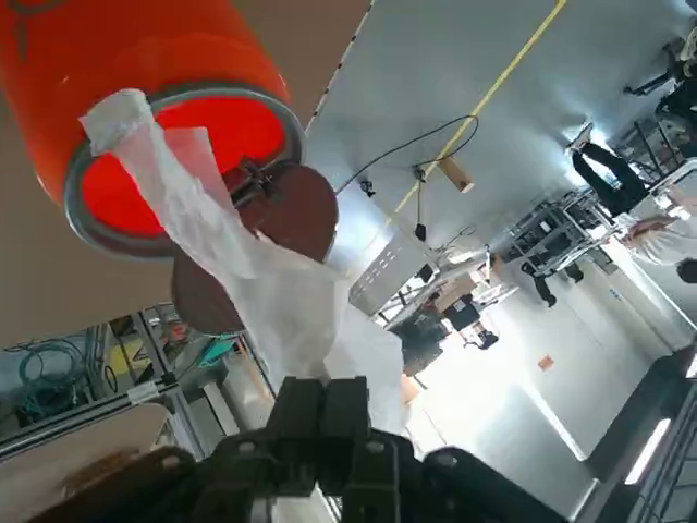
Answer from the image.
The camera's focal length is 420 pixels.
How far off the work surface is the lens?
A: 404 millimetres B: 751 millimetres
A
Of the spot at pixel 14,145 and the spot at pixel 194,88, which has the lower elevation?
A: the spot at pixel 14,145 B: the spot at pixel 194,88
A
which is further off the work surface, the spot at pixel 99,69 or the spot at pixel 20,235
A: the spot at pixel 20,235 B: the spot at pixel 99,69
B
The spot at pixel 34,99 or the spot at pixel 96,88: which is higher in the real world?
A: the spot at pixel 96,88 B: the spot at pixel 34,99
A
